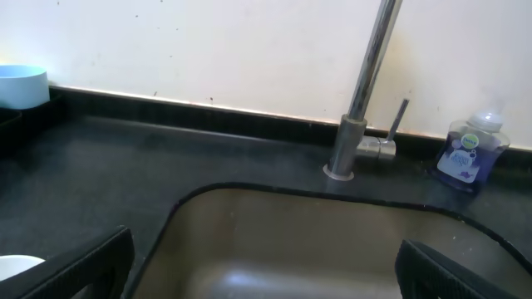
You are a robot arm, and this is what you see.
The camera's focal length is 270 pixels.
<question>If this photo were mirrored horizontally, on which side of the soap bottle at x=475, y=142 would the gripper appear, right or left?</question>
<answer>Right</answer>
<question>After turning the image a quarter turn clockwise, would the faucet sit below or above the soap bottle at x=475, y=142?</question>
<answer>Above</answer>
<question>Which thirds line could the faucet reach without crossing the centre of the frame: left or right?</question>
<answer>Right</answer>
